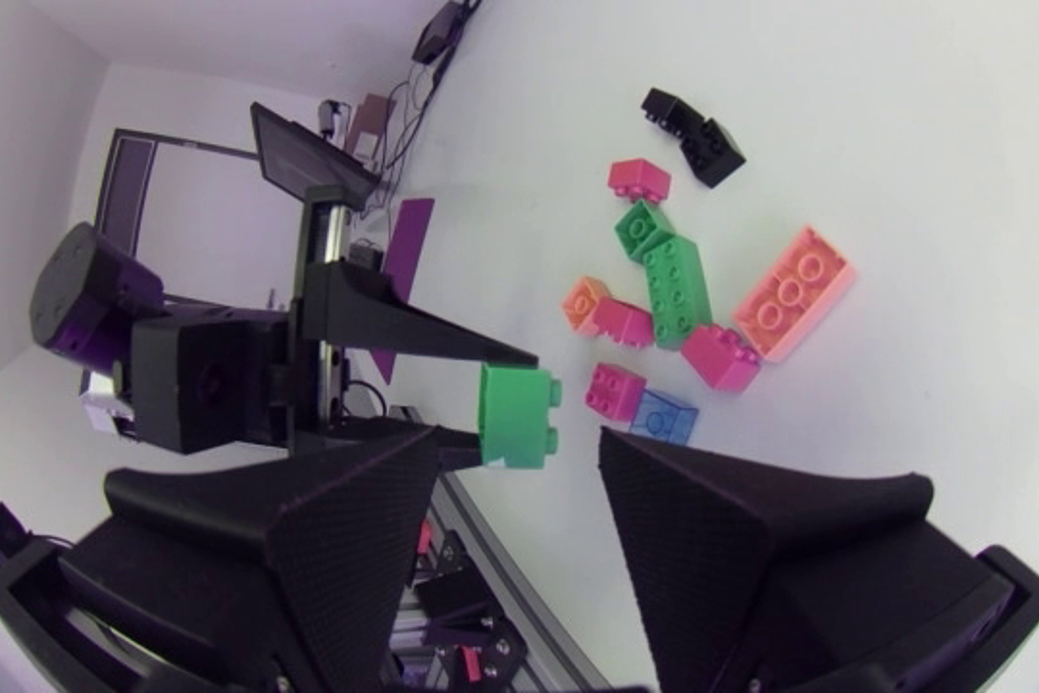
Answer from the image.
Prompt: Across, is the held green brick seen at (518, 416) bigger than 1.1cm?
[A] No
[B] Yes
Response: B

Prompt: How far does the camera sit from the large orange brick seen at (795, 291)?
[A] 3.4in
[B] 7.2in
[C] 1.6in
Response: B

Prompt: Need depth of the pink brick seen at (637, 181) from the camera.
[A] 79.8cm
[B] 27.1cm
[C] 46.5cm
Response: B

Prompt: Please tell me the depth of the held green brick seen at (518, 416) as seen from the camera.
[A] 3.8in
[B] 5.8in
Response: B

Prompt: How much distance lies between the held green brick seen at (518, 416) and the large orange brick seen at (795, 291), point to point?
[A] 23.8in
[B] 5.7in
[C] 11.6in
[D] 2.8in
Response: B

